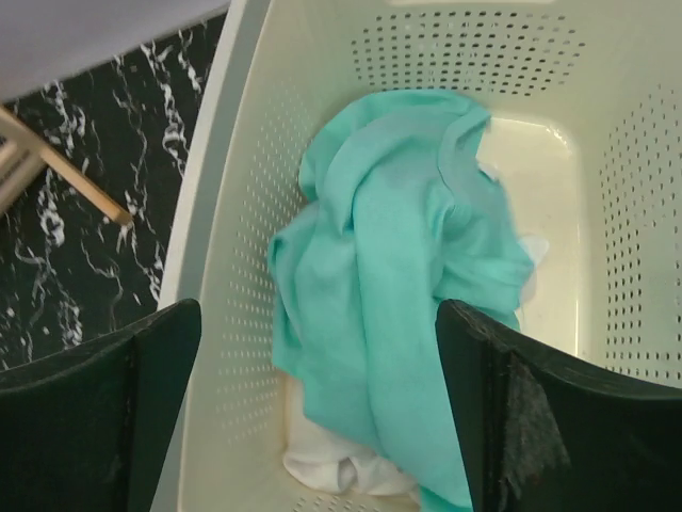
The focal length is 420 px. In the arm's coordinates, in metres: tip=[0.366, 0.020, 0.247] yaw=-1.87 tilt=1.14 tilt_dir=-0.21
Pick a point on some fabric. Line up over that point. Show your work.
Fabric: at (403, 229)
Spot straight below the gripper: (362, 332)
Offset right in the image ≈ 0.028 m
Offset up in the image ≈ 0.062 m
Image right, in the arm's axes = (cos(yaw), sin(yaw)) = (cos(-1.87), sin(-1.87)) = (-0.295, -0.956)
Image up, in the arm's axes = (-sin(yaw), cos(yaw)) = (0.956, -0.295)
Move = offset right × image right + offset up × image up = 0.028 × (-0.295, -0.956) + 0.062 × (0.956, -0.295) = (0.051, -0.045) m
Goal = tip + move = (0.366, 0.020) + (0.051, -0.045) = (0.417, -0.025) m
Distance to move = √(0.051² + (-0.045)²) = 0.068 m
Lined up before the move (within 0.02 m)? 0.068 ≥ 0.02, so no
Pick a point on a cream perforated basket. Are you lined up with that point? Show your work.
Cream perforated basket: at (577, 79)
Spot straight below the gripper: (362, 332)
Offset right in the image ≈ 0.166 m
Offset up in the image ≈ 0.194 m
Image right, in the arm's axes = (cos(yaw), sin(yaw)) = (cos(-1.87), sin(-1.87)) = (-0.295, -0.956)
Image up, in the arm's axes = (-sin(yaw), cos(yaw)) = (0.956, -0.295)
Move = offset right × image right + offset up × image up = 0.166 × (-0.295, -0.956) + 0.194 × (0.956, -0.295) = (0.136, -0.216) m
Goal = tip + move = (0.366, 0.020) + (0.136, -0.216) = (0.502, -0.196) m
Distance to move = √(0.136² + (-0.216)²) = 0.255 m
Lined up (within 0.02 m)? 0.255 ≥ 0.02, so no
